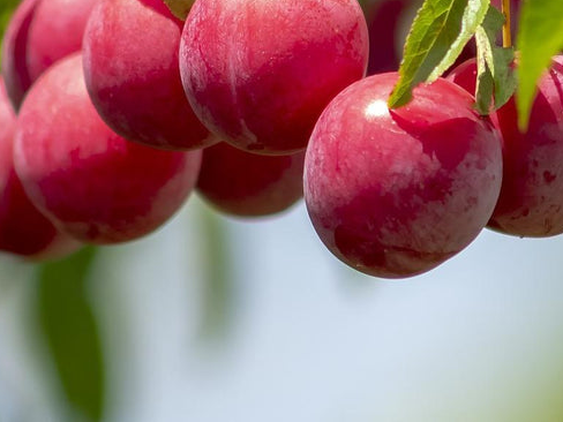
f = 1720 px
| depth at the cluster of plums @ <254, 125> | 0.388 m |
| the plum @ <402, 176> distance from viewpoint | 0.371 m |
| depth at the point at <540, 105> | 0.389 m |
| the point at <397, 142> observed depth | 0.373 m |
